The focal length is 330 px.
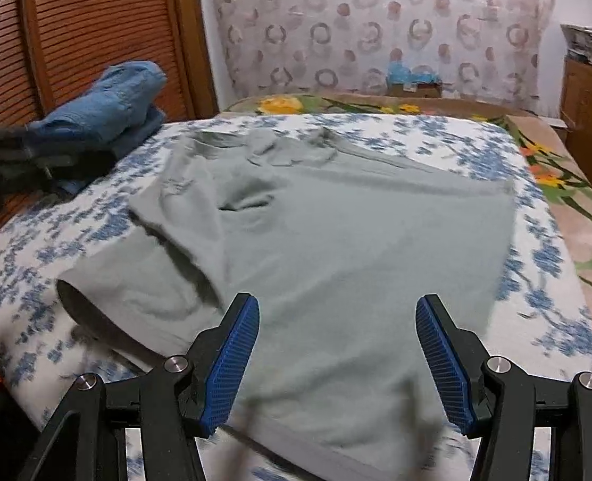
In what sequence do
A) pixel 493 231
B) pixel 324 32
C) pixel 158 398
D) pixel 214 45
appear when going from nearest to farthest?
pixel 158 398, pixel 493 231, pixel 324 32, pixel 214 45

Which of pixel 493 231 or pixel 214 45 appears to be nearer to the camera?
pixel 493 231

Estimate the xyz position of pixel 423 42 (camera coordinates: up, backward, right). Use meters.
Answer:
(1.179, -1.597, 0.729)

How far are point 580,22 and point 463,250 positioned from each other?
7.152 feet

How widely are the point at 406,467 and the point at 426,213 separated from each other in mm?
174

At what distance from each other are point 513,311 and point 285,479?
14.1cm

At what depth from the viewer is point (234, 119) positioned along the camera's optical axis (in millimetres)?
462

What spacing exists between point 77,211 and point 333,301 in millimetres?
313

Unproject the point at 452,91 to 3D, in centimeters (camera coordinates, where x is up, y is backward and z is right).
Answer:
(90.5, -169.7, 93.6)

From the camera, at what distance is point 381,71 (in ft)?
5.923

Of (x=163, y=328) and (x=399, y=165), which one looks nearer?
(x=163, y=328)

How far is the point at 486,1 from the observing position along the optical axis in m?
1.267

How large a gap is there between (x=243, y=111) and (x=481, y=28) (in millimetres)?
1443

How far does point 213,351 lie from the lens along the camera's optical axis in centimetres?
8.8

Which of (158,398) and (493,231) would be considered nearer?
(158,398)

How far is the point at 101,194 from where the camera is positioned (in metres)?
0.339

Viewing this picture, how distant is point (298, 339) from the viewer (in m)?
0.163

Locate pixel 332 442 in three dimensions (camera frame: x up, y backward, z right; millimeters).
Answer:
(-85, -119, 12)

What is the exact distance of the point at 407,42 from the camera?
1635 mm

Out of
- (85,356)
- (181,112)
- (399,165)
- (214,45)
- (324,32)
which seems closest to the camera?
(85,356)

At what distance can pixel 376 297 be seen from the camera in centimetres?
17.6

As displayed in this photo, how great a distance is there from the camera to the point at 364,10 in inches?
63.05

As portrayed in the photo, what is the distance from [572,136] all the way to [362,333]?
6.634 ft
